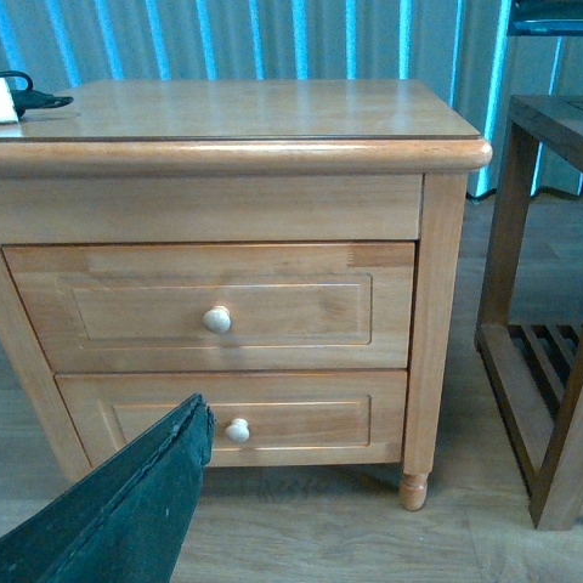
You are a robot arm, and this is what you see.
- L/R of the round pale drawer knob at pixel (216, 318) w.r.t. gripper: Left
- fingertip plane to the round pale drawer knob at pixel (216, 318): 12 in
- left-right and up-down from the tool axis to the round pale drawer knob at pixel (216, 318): Left by 5 in, down by 7 in
